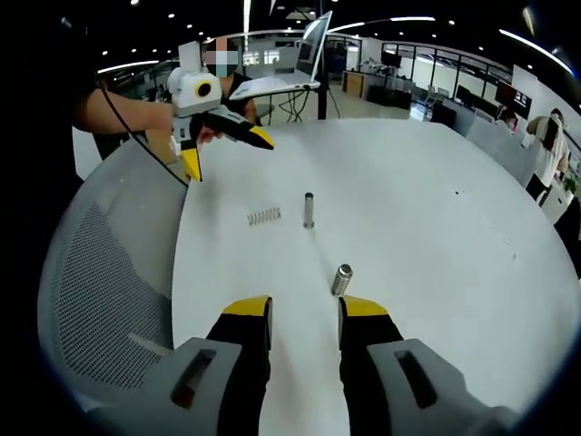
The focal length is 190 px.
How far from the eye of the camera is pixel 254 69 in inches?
145.73

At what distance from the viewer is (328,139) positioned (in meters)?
0.52

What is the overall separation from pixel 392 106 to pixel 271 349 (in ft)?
18.13

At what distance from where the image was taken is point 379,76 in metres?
3.75

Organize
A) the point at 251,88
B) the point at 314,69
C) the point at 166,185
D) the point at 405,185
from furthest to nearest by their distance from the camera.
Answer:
the point at 251,88, the point at 314,69, the point at 405,185, the point at 166,185

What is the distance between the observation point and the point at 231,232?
0.28 meters

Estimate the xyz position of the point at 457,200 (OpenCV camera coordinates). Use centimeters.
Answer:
(36.5, -3.4, 32.8)

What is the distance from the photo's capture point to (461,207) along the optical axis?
0.31m

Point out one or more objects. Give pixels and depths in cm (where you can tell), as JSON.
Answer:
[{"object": "mesh chair", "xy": [109, 291]}, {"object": "sprung pin", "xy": [341, 279], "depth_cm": 18.3}]

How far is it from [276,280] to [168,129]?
0.979 ft

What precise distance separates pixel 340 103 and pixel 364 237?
444.4cm

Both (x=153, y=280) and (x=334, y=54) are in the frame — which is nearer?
(x=153, y=280)

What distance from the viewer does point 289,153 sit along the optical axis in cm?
45.4

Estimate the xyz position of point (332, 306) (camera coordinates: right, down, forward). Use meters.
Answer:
(0.039, 0.105, 0.201)

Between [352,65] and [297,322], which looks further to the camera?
[352,65]

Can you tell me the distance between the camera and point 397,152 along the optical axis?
47.2 centimetres

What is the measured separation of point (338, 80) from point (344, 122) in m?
5.38

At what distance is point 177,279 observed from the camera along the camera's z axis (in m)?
0.22
